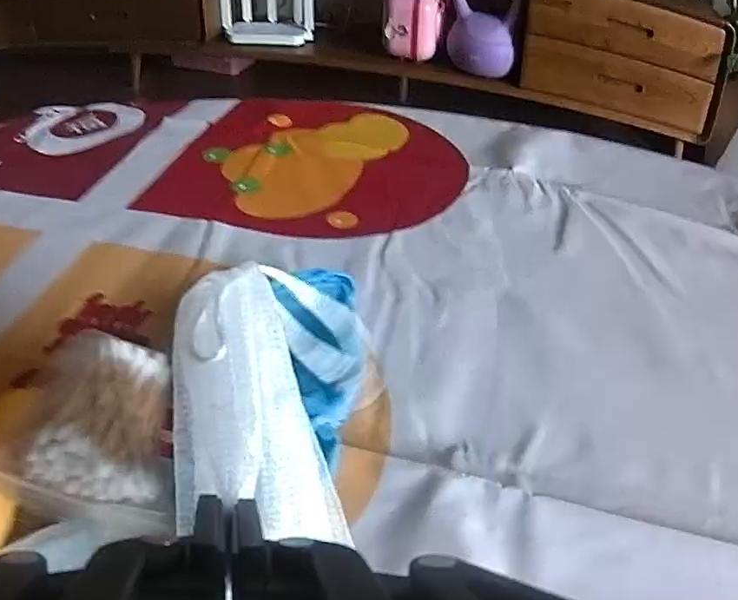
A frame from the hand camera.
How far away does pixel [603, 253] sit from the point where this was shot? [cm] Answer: Looks like 41.1 cm.
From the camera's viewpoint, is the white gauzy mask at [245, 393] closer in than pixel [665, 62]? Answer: Yes.
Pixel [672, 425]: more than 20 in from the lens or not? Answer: No.
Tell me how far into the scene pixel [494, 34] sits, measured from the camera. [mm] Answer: Roughly 1489 mm.
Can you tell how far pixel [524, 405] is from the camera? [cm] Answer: Approximately 30.4 cm.
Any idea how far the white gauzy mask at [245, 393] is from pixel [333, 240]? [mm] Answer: My estimate is 241 mm.
